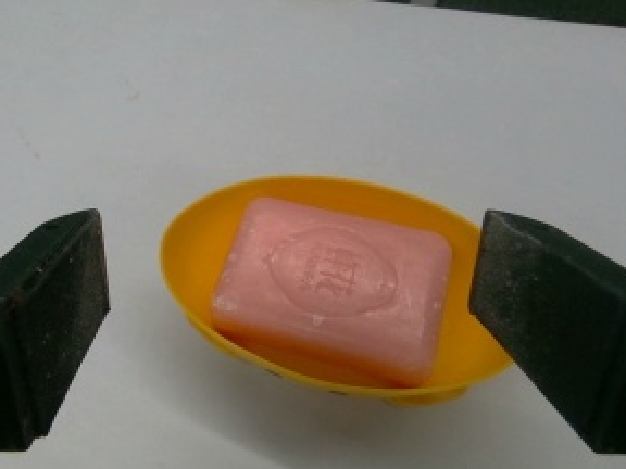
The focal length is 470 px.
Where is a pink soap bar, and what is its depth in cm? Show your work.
Location: (329, 300)
Edge pixels: (223, 272), (440, 318)
Size in the image = sqrt((440 - 223)**2 + (318 - 272)**2) = 222 px
Actual size ~ 7.4 cm
Distance from the camera = focal length * actual size / size in the image = 470 * 7.4 / 222 = 15.7 cm
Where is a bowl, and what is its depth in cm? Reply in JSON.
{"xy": [472, 357], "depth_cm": 15.1}
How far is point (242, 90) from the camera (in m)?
0.294
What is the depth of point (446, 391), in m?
0.139
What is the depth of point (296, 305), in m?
0.158
